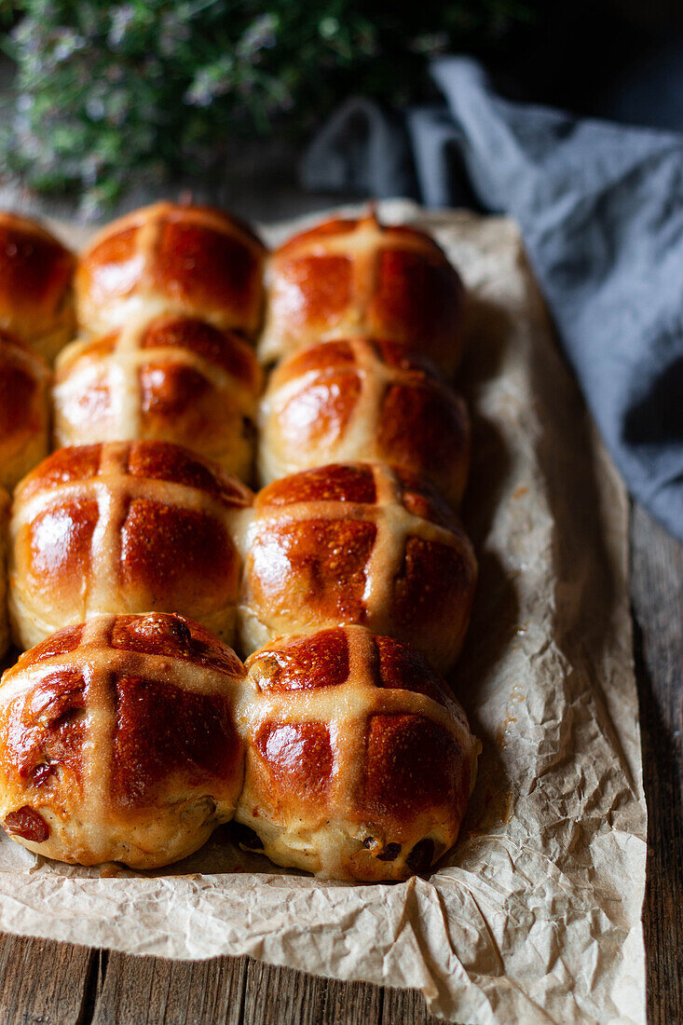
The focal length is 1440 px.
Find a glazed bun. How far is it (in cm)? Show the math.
Location: (353, 758)
Edges: (312, 635), (394, 879)
Span in pixels = sqrt((394 - 312)**2 + (879 - 635)**2) = 257 px
Real span ~ 7.8 cm
Depth = focal length * real span / span in pixels = 1440 * 7.8 / 257 = 43.7 cm
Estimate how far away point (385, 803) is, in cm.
42.9
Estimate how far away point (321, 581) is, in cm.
48.0
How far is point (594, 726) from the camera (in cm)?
48.2
